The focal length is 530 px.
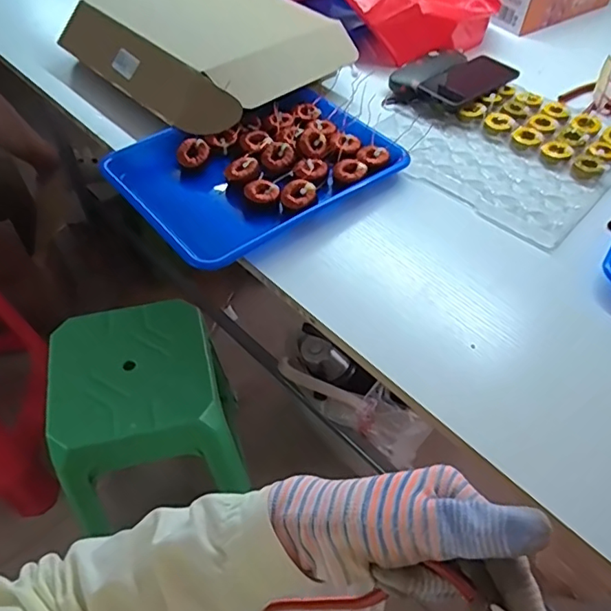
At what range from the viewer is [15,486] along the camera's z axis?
1134mm

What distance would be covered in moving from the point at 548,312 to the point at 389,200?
231mm

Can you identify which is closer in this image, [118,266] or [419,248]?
[419,248]

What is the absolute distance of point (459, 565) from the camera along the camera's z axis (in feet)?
0.894

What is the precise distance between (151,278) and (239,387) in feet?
1.247

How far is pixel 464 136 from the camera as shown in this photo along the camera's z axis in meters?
0.744

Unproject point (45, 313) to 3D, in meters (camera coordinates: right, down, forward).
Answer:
(-0.684, 0.021, 1.384)

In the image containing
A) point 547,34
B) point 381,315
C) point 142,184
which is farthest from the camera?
point 547,34

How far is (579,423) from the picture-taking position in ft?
1.578

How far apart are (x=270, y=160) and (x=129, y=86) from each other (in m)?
0.249

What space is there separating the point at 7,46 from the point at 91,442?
1006 millimetres

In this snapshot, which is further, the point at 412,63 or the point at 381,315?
the point at 412,63

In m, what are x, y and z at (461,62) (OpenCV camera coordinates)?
(0.244, -0.380, 0.824)

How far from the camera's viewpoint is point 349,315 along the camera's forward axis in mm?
566

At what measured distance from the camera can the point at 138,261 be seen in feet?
4.537

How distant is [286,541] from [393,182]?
500 millimetres

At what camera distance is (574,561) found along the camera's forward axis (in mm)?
1077

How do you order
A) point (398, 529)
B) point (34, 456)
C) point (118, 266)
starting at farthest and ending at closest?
point (118, 266) > point (34, 456) > point (398, 529)

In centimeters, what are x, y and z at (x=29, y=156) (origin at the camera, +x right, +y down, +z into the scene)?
(-82.2, -44.5, 157.1)

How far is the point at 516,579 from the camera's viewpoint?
0.828 feet

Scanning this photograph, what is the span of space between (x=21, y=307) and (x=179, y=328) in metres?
0.712

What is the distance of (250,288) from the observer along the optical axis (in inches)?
57.99

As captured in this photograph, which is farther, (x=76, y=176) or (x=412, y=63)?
(x=76, y=176)
